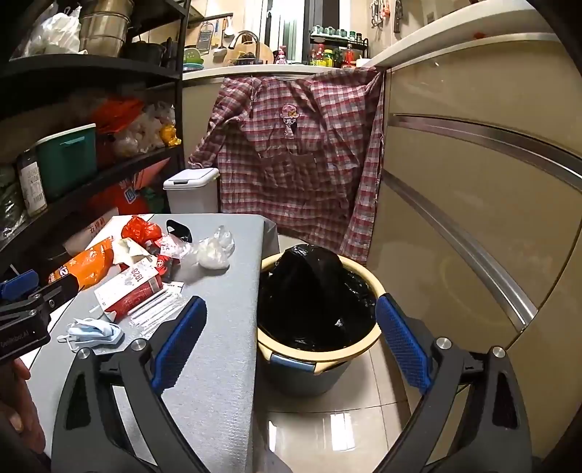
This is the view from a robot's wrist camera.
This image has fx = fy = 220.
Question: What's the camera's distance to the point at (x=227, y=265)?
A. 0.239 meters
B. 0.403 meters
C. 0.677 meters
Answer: B

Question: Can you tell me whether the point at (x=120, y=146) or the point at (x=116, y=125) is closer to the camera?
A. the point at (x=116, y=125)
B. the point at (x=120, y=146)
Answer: A

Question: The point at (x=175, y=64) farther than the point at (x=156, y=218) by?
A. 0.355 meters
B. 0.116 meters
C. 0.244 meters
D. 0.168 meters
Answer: B

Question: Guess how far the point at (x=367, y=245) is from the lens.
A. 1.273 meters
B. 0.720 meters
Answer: B

